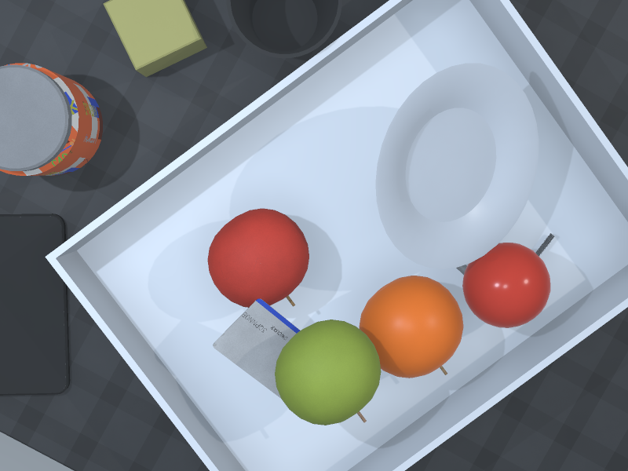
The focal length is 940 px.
Relative to the camera, the surface at (67, 103) sits at a depth of 68.0 cm.
The camera is separated from the surface at (79, 81) by 78.7 cm.
The image puts the surface at (364, 89) at a depth of 79.0 cm.
Taking the jar near (45, 122) as the reference, the surface at (314, 115) is farther away by 11.8 cm.
Looking through the camera, the plate near (457, 166) is about 72.5 cm away.
Looking through the camera, the block near (155, 32) is about 73.0 cm away.
